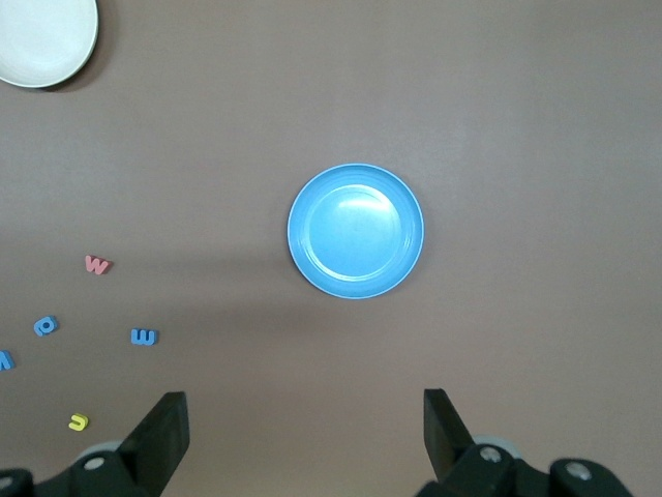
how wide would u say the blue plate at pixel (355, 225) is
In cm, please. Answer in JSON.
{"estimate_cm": 19.5}
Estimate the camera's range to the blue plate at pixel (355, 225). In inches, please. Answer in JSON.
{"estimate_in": 23.5}
